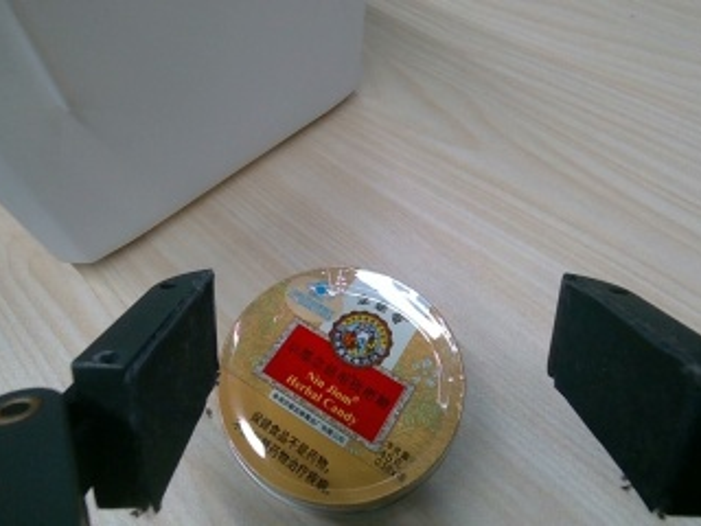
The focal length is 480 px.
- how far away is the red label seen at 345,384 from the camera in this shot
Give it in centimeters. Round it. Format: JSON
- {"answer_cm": 13}
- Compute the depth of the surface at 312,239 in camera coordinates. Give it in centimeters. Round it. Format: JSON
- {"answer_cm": 19}
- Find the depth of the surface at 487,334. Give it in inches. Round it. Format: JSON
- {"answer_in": 7}
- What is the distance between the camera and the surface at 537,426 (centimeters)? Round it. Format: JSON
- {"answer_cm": 15}
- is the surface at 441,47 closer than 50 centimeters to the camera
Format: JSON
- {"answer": true}
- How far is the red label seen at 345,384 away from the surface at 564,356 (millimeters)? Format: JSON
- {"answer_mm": 60}
